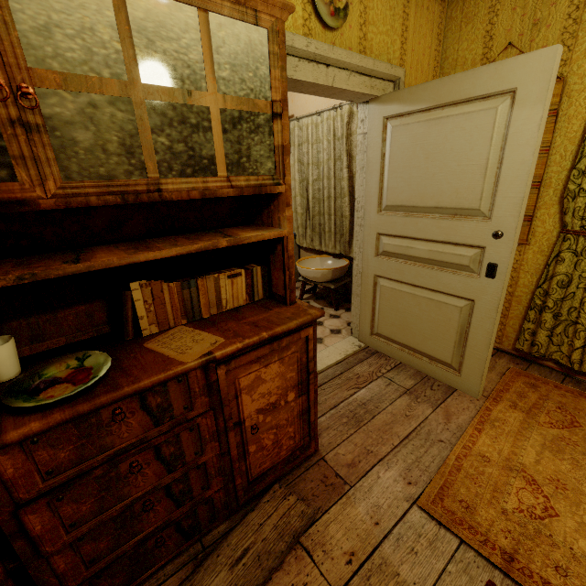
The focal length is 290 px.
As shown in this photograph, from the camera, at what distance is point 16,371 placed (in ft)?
3.45

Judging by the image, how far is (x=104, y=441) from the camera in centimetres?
101

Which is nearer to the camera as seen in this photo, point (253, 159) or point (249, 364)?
point (253, 159)

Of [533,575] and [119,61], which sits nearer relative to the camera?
[119,61]

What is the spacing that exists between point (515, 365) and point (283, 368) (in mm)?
2268

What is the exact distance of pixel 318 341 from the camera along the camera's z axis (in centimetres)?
305

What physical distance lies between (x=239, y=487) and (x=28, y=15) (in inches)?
72.9

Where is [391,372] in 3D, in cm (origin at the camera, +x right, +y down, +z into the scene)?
(85, 68, 252)

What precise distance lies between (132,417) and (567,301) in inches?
114

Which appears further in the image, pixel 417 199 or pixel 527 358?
pixel 527 358

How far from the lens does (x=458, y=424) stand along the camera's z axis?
197 centimetres

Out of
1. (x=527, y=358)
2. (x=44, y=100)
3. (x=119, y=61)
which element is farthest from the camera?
(x=527, y=358)

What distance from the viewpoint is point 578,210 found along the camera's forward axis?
2002mm

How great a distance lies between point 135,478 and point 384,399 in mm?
1699

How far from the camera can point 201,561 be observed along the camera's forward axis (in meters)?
1.27

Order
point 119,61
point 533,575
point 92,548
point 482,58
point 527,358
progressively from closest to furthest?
point 119,61
point 92,548
point 533,575
point 482,58
point 527,358

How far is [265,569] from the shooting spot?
48.9 inches

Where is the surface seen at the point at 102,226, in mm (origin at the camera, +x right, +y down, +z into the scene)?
(-823, -286, 1264)

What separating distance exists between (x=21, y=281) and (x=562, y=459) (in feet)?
8.78

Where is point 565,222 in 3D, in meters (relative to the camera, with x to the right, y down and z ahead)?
(1.96, -0.50, 2.11)

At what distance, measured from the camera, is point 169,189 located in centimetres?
104

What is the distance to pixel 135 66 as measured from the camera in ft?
2.95

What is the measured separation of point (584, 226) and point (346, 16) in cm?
210
